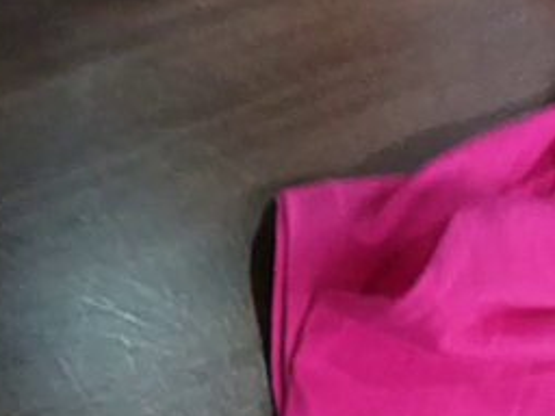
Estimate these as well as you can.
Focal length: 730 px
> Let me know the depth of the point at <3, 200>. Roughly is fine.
20 centimeters
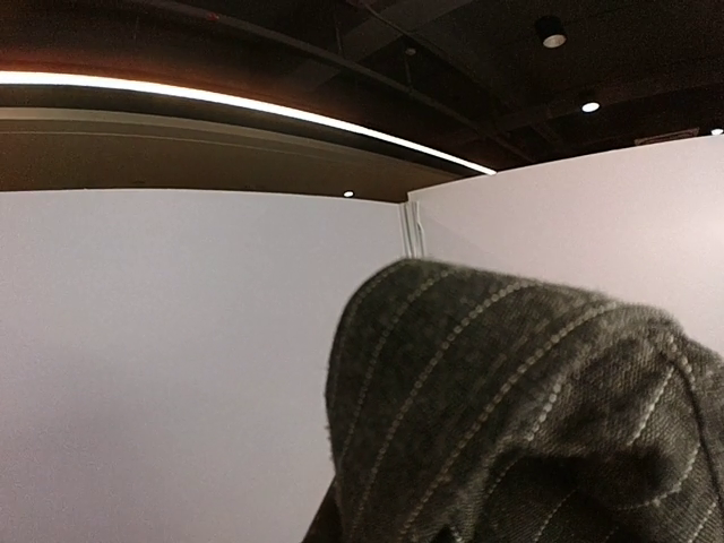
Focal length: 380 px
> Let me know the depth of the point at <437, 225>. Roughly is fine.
97 centimeters
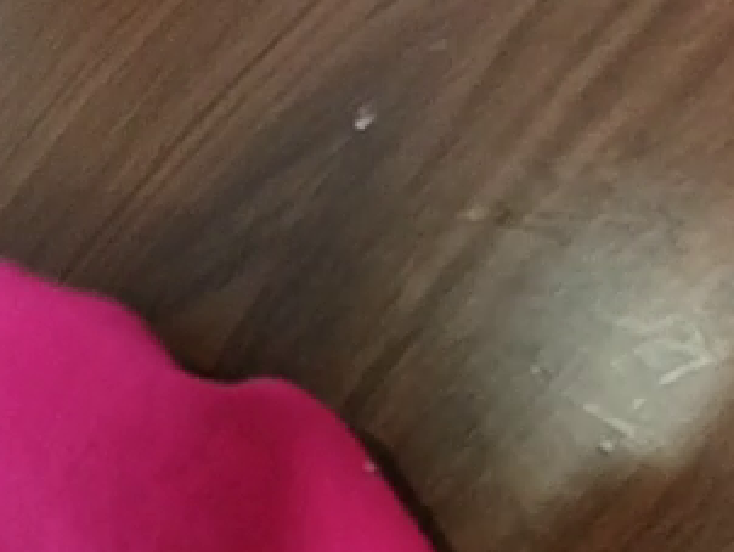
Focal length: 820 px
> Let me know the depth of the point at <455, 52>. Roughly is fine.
12 centimeters
